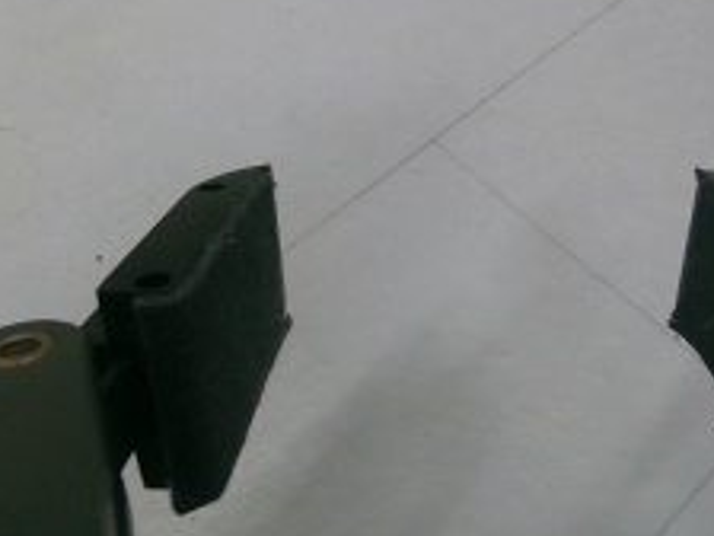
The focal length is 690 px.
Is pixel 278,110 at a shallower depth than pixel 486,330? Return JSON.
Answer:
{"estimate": false}
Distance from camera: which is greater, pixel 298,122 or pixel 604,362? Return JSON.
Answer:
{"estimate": "pixel 298,122"}
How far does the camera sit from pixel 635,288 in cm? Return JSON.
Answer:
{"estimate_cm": 13.7}
